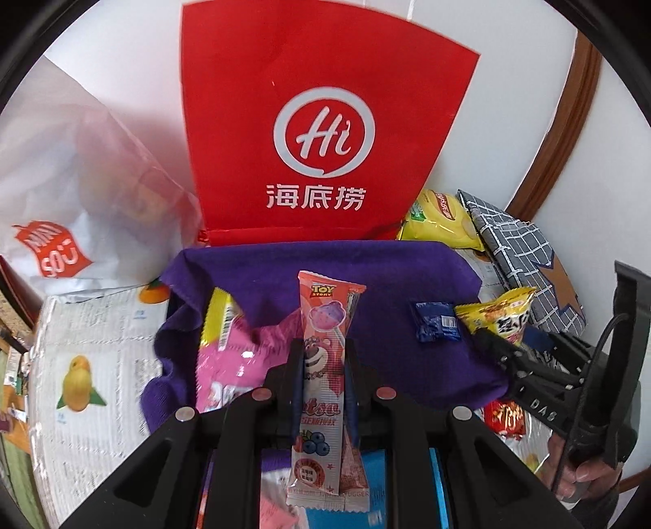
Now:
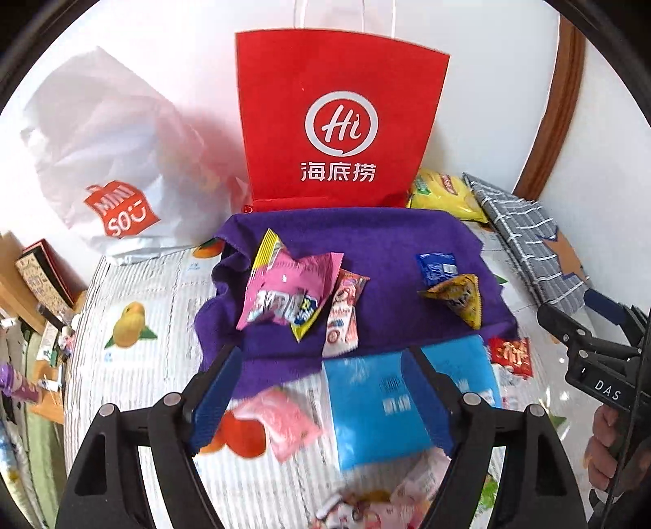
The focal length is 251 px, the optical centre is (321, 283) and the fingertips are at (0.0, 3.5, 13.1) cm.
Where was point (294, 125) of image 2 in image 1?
[258, 135]
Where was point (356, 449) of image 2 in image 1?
out of view
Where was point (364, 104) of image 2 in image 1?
[358, 108]
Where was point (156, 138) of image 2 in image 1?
[77, 162]
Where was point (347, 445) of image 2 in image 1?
out of view
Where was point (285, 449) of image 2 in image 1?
out of view
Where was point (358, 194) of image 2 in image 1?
[340, 224]
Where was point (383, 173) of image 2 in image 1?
[374, 199]
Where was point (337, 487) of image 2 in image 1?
out of view
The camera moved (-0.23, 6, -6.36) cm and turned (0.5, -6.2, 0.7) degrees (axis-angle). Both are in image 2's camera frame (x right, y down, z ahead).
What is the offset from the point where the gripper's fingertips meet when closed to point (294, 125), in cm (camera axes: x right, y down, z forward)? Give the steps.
Match in image 1: (258, 135)
Lens distortion: too large to triangulate
Estimated depth ≈ 23.5 cm
Right of the camera ≈ -3.0 cm
Down from the camera ≈ -17.3 cm
From the fingertips = (right, down, depth) − fingertips = (-3.0, -17.3, 23.5) − (0.0, 3.5, 13.1) = (-3.0, -20.8, 10.4) cm
If I closed now, would that point be between the fingertips? no
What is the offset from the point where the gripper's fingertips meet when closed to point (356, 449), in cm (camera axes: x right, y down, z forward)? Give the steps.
Match in image 1: out of view, so can't triangulate
Estimated depth ≈ 14.4 cm
Right of the camera ≈ 2.4 cm
Down from the camera ≈ 11.5 cm
From the fingertips = (right, down, depth) − fingertips = (2.4, 11.5, 14.4) − (0.0, 3.5, 13.1) = (2.4, 8.0, 1.3) cm
If I closed now, would that point be between the fingertips? no
